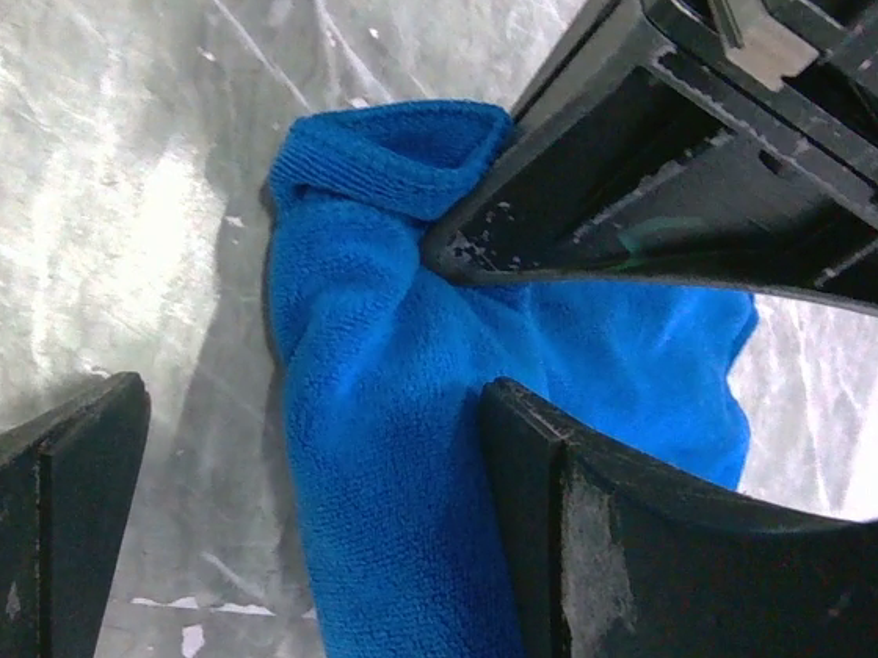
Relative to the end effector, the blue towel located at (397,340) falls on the right.
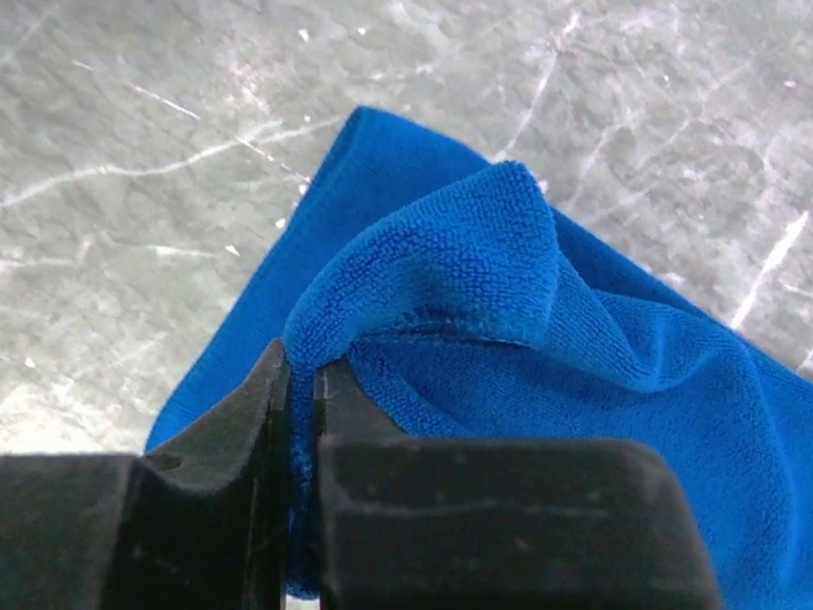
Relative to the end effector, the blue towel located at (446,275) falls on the right.
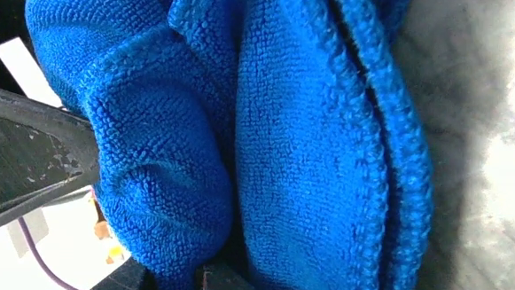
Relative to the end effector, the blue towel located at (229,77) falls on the right.
